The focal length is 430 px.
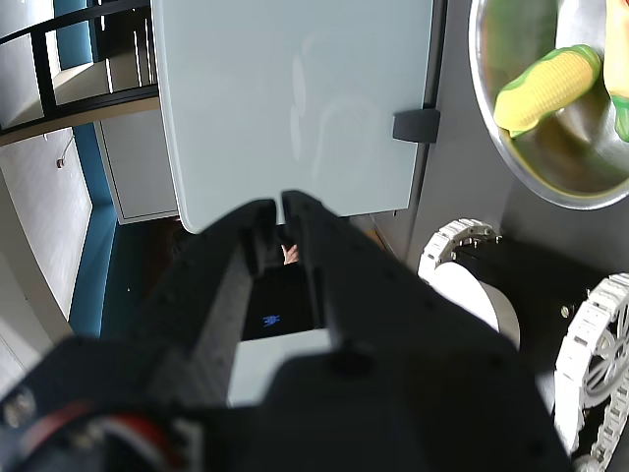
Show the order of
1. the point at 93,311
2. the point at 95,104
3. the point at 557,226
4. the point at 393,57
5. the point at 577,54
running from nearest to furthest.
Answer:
the point at 577,54 → the point at 557,226 → the point at 393,57 → the point at 95,104 → the point at 93,311

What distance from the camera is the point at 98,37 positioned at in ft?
9.037

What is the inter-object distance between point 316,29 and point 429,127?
21.0cm

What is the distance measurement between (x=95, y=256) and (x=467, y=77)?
4270mm

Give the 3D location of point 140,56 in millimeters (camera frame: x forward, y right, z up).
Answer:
(2951, -1327, 1476)

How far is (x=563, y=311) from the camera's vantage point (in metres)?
0.266

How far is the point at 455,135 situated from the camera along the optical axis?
1.723 ft

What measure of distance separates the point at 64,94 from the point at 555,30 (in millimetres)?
3205

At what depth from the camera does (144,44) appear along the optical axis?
290.8 centimetres

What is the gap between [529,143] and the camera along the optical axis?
306 mm

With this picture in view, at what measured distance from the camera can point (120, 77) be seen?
2.988 meters

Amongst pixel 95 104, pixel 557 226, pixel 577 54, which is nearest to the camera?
pixel 577 54

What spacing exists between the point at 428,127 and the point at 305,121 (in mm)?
174

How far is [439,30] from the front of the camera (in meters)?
0.491

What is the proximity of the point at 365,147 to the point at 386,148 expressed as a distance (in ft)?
0.112

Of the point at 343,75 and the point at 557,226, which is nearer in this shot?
the point at 557,226

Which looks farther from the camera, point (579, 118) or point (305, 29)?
point (305, 29)

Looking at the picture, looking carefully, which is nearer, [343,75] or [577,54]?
[577,54]

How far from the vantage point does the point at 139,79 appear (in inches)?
117.75

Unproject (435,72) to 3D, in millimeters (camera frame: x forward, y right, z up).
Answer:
(530, 182, 232)

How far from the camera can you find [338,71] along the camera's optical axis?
524 millimetres

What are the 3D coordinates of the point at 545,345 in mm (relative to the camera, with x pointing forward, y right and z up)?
(286, 195, -86)

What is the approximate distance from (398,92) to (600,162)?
32.9cm
